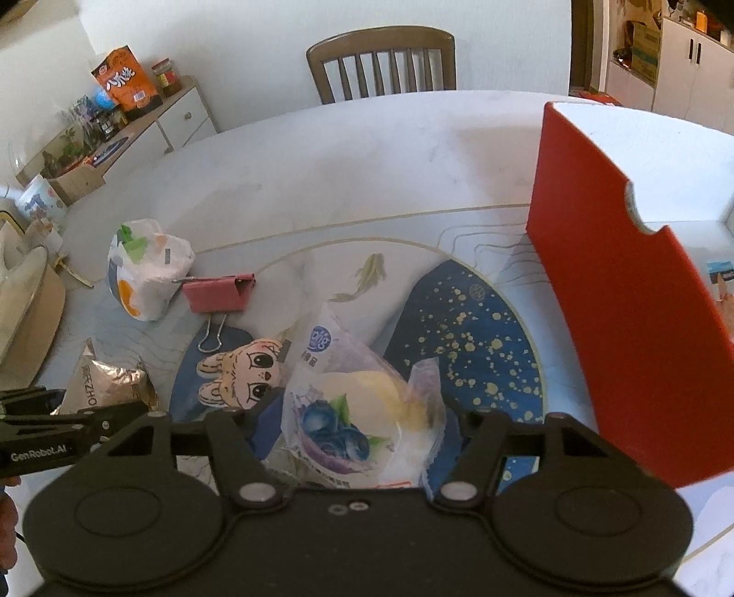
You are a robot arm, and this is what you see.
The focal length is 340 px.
**Question:** What distance separates pixel column 368, row 145 from the camera? Reply in plain English.
**Answer:** The estimated depth of pixel column 368, row 145 from the camera is 36.0 cm.

**Question:** Between the orange bag at column 126, row 81 and the red open box at column 633, row 294, how far is it? Reply in plain English.
**Answer:** Straight-line distance, the red open box at column 633, row 294 to the orange bag at column 126, row 81: 123.6 cm.

**Question:** Does the orange bag at column 126, row 81 appear closer to the camera than the red open box at column 633, row 294 in this picture?
**Answer:** no

